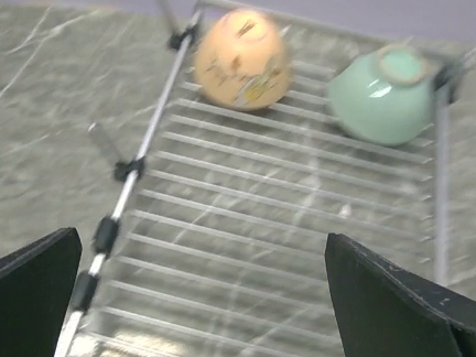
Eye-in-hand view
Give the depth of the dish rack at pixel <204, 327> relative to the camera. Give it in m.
I'd say 0.412 metres.
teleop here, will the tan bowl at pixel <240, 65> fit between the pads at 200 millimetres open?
yes
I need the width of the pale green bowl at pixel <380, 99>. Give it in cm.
About 10.5 centimetres across.
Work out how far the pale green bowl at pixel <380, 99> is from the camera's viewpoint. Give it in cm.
44.3 centimetres or so.
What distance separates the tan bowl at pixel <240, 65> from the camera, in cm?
Looks like 44.2 centimetres.
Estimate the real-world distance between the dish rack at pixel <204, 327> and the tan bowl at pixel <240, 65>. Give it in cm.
My estimate is 26.4 centimetres.
